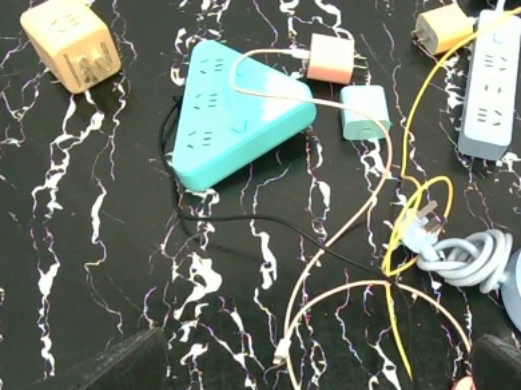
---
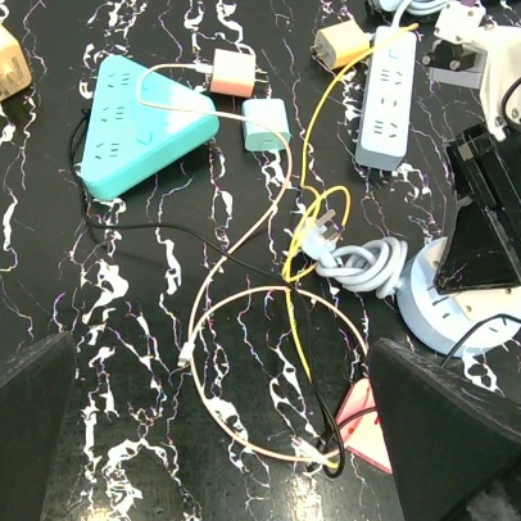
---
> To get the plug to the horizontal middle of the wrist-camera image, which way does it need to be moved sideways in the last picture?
left
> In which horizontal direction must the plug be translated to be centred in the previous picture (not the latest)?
left
